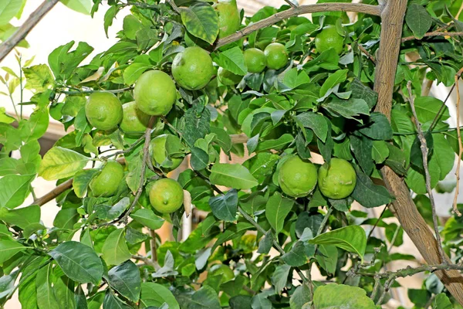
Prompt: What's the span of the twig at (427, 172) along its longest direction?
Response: Approximately 0.270m

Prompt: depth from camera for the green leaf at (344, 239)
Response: Approximately 1.116m

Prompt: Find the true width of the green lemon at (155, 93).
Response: Approximately 0.062m

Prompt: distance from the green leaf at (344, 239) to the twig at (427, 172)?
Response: Approximately 0.153m

